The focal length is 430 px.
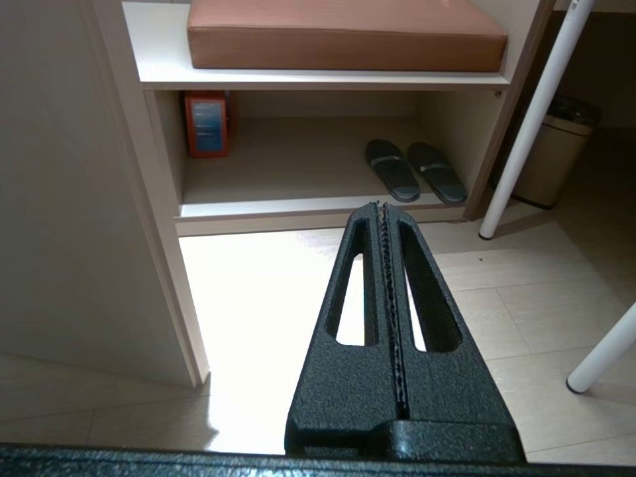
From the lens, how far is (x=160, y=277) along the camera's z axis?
62.3 cm

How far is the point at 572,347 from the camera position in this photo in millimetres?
964

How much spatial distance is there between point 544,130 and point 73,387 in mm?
1333

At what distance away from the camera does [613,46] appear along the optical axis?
1527 millimetres

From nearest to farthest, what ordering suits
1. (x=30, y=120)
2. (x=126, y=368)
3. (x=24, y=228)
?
(x=30, y=120) → (x=24, y=228) → (x=126, y=368)

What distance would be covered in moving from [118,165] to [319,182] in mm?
795

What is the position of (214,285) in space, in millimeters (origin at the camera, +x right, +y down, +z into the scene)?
(-248, 113, 1038)

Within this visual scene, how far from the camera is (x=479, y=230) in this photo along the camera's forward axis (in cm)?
122.5

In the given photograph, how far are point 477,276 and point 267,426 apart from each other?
652 mm

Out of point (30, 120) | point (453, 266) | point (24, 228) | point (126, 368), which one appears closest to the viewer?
point (30, 120)

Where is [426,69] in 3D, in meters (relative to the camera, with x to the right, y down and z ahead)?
(0.252, -0.392, 0.976)

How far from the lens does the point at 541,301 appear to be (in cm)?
105.9

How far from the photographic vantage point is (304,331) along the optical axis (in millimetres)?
967

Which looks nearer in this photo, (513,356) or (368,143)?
(513,356)

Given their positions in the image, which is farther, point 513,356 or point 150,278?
point 513,356

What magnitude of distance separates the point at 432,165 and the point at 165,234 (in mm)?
915

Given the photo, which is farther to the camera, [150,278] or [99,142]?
[150,278]

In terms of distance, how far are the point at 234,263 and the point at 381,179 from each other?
0.495 metres

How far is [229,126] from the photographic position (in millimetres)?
1319

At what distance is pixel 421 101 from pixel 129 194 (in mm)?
1174

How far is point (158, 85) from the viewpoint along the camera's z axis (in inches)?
34.44

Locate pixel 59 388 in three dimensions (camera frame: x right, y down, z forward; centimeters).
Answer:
(-51.0, 29.7, 85.4)

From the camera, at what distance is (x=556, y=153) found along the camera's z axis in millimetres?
1214
